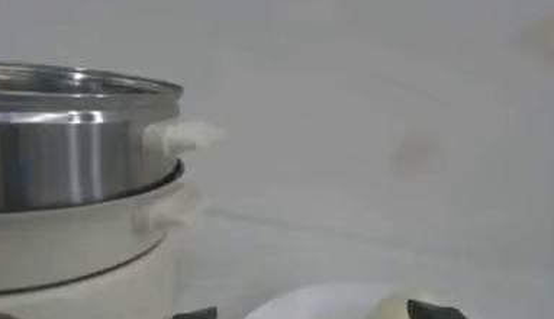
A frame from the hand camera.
Q1. how far away is the point at (367,257) from the camera in this shot
A. 66 centimetres
B. 35 centimetres
A1. A.

Q2. So how far away from us is the point at (550,299) in this picture?
A. 32 centimetres
B. 195 centimetres
C. 107 centimetres
D. 59 centimetres
A2. D.

Q3. the point at (76,144) vs the point at (344,190), which is further away
A. the point at (76,144)
B. the point at (344,190)
A3. B.

Q4. Depth to the point at (488,92), please.
A. 39 centimetres
B. 23 centimetres
C. 67 centimetres
D. 13 centimetres
A4. C.

Q5. For this image, determine the depth of the point at (493,228).
A. 69 centimetres
B. 121 centimetres
A5. A.

Q6. depth from camera for the point at (144,45)
A. 153 centimetres
B. 79 centimetres
A6. B.

